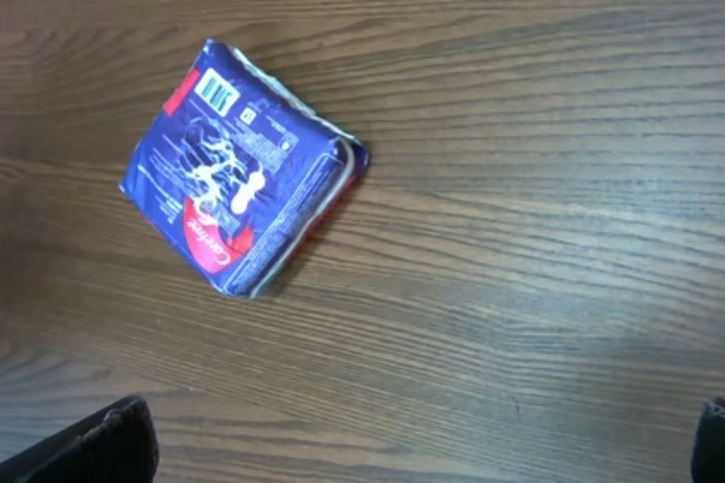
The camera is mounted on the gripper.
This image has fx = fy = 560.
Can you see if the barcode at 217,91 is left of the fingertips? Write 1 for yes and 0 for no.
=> 1
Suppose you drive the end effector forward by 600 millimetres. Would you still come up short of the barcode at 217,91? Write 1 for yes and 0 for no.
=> 0
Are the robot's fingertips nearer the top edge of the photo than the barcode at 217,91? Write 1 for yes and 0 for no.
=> 0
